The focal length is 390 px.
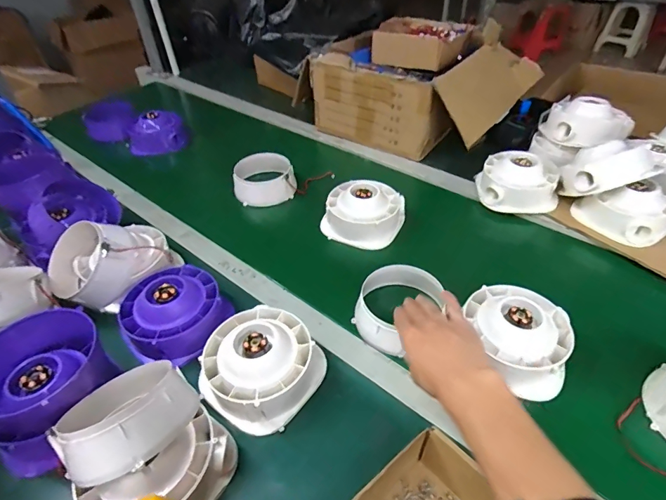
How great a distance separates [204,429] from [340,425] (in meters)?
0.150

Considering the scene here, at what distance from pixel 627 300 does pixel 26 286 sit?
934mm

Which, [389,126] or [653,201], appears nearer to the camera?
[653,201]

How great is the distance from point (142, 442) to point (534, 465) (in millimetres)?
325

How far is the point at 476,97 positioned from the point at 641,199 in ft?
1.174

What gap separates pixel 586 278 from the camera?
2.327ft

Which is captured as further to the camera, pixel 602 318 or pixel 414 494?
pixel 602 318

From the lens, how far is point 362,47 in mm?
990

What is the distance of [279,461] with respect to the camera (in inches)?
16.62

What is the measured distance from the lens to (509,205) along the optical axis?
0.712 m

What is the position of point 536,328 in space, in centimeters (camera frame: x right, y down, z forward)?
(24.5, 9.4, 47.3)

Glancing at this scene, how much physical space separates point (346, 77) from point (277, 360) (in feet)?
2.004

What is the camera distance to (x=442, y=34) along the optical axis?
34.73 inches

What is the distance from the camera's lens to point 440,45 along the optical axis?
863 millimetres

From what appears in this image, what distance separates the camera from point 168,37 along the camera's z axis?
1.156m

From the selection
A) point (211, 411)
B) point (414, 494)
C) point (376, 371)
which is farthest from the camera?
point (376, 371)

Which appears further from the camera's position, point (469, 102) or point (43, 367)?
point (469, 102)

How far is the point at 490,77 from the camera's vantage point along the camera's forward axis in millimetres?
861

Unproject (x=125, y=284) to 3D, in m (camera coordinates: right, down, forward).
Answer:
(-0.307, 0.051, 0.582)

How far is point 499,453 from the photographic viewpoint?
26.4cm

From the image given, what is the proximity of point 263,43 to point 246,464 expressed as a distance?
36.22 inches

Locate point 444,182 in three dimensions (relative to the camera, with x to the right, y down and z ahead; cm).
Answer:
(22.7, -13.8, 80.2)

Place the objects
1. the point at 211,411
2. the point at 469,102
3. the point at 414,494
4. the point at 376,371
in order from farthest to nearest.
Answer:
the point at 469,102 → the point at 376,371 → the point at 211,411 → the point at 414,494
